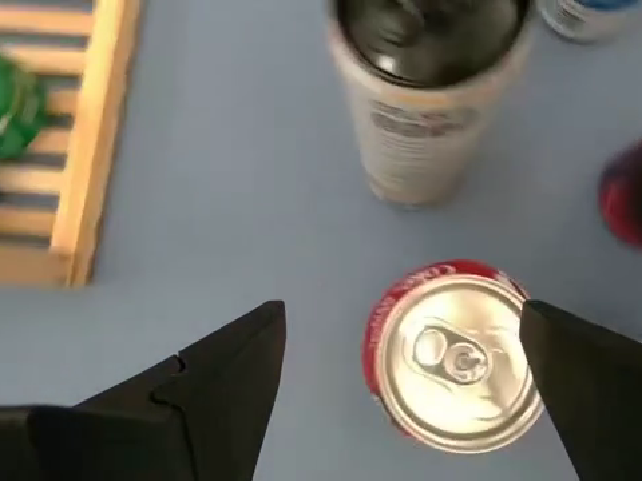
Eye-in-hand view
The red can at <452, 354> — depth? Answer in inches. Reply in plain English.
Looks like 4.9 inches.
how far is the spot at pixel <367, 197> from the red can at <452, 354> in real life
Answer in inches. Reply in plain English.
Roughly 5.8 inches.
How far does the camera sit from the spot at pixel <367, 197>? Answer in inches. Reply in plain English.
About 10.2 inches.
